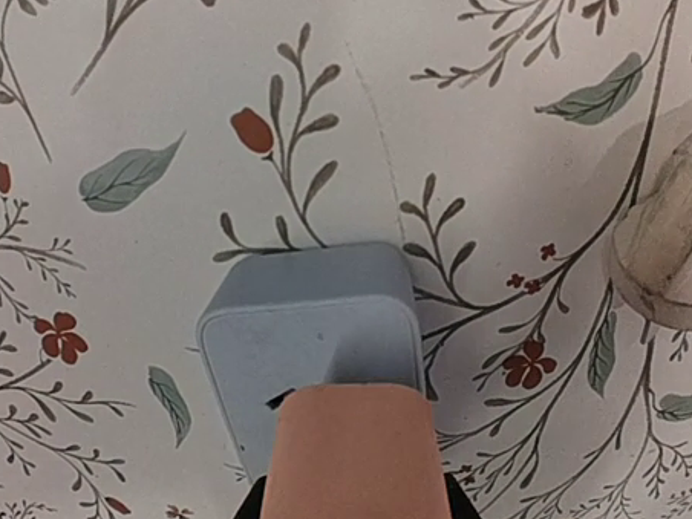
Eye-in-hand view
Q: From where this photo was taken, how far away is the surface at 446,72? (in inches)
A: 4
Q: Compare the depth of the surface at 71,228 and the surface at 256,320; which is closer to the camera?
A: surface at 256,320
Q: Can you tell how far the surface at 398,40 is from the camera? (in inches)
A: 4
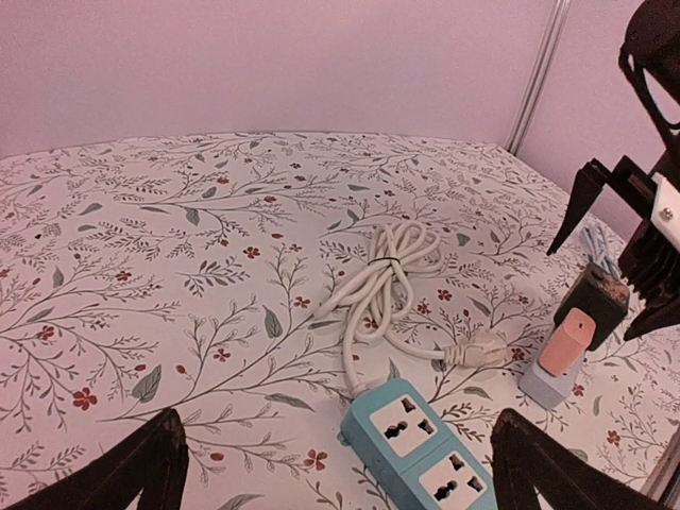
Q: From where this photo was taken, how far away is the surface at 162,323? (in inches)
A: 10
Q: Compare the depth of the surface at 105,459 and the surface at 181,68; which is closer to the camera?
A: surface at 105,459
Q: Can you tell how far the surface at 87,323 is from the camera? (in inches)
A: 10
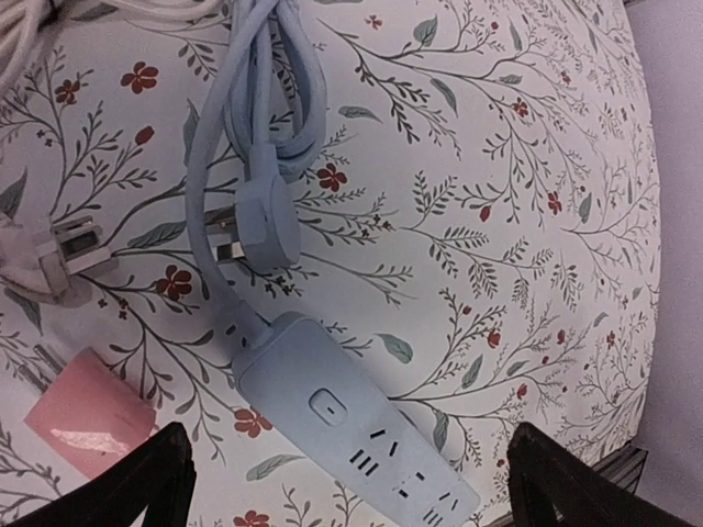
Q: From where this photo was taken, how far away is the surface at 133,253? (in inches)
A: 6
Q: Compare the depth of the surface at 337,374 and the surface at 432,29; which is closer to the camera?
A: surface at 337,374
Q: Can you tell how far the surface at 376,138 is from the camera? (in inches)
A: 7
